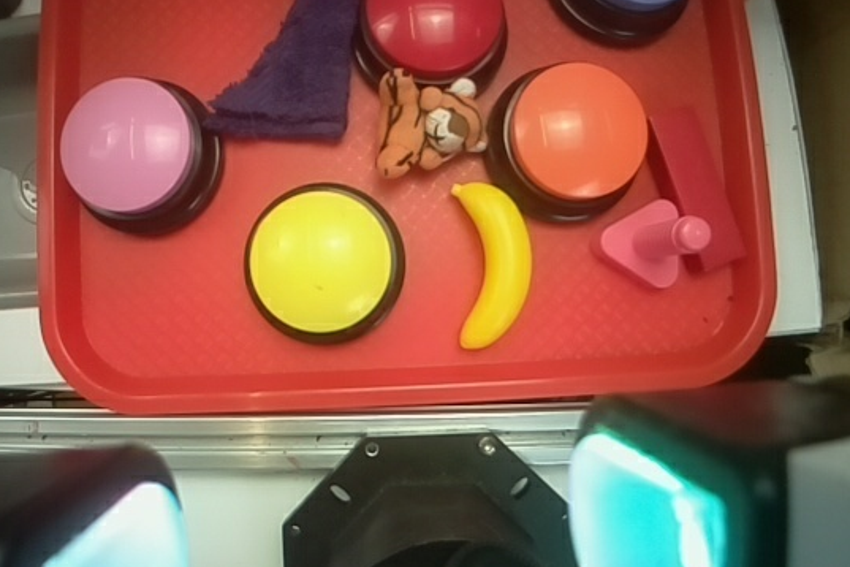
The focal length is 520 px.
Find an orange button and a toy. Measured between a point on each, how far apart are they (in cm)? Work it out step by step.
Orange button: at (580, 132), depth ≈ 25.9 cm
Toy: at (423, 125), depth ≈ 26.6 cm
Gap in the image plane ≈ 7.8 cm
Depth gap = 26.6 - 25.9 = 0.7 cm
Distance = √(gap in the image plane² + depth gap²) = √(7.8² + 0.7²) = 7.8 cm
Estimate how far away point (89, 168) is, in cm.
26.1
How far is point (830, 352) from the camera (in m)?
0.296
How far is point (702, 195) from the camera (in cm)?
28.3
